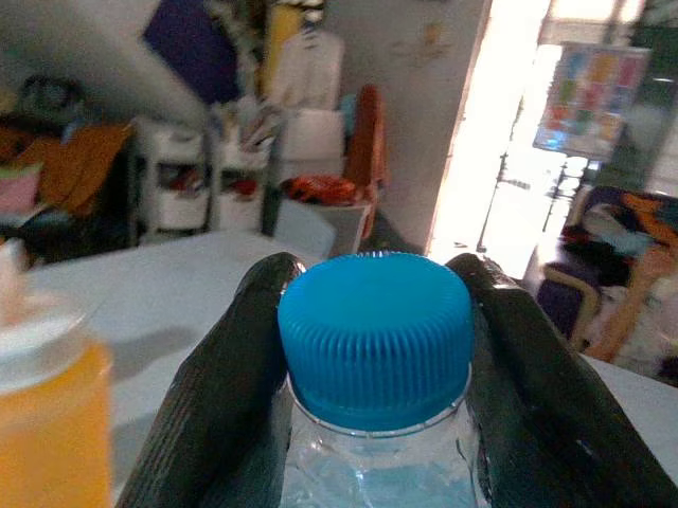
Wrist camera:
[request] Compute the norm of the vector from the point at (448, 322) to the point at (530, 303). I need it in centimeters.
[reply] 1.8 centimeters
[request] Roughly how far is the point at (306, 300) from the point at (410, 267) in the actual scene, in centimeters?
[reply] 1.8 centimeters
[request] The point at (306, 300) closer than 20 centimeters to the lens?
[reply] yes
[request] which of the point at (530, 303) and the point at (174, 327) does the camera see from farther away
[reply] the point at (174, 327)
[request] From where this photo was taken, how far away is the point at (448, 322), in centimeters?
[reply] 6.4 centimeters
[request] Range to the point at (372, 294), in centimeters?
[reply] 6.7 centimeters
